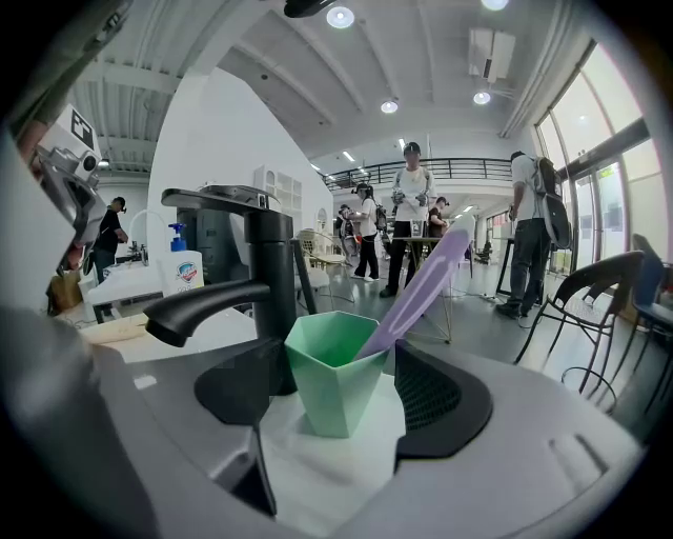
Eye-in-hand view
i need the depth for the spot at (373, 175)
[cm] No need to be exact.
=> 553 centimeters.
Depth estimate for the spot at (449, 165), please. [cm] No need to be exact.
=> 404 centimeters.
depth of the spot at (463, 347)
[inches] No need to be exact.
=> 30 inches.
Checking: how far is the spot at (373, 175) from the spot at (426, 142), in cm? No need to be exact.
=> 253 centimeters.
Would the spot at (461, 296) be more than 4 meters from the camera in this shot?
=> No.
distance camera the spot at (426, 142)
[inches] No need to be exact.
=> 186 inches.
